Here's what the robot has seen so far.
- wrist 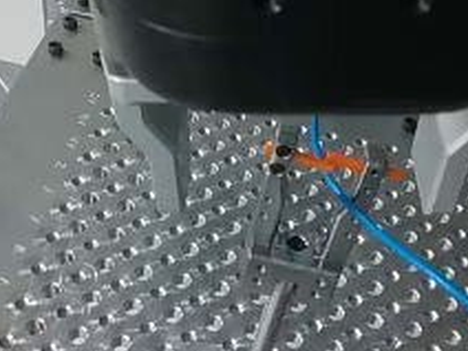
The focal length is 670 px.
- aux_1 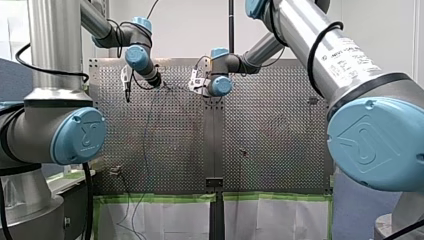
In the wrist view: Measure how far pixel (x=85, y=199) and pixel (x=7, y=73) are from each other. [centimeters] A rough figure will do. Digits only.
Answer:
13
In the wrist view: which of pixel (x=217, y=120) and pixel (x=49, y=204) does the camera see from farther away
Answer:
pixel (x=217, y=120)
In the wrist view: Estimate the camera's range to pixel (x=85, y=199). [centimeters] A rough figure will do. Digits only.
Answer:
37
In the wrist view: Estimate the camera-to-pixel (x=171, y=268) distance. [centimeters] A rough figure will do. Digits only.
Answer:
35
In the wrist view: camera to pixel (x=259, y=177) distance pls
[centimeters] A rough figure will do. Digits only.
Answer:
40
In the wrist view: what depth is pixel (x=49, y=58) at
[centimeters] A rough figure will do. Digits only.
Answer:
45
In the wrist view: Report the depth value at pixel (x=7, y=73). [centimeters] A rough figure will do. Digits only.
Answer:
45
